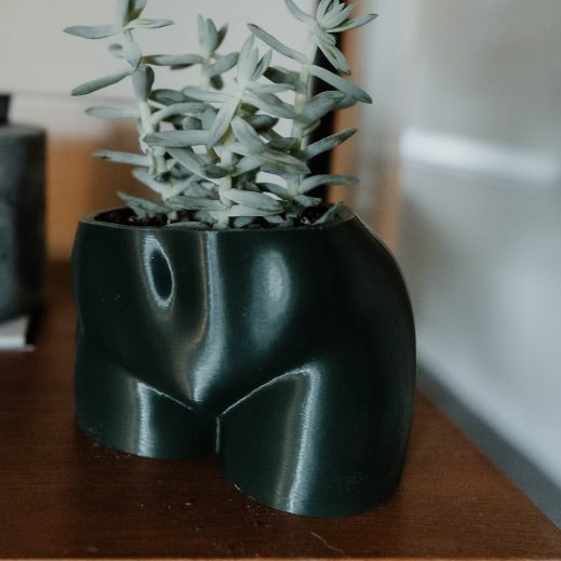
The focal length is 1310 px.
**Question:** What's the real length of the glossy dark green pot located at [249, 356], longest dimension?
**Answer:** Around 118 mm.

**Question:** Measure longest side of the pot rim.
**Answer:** Around 96 mm.

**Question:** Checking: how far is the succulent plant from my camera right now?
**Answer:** Around 432 mm.

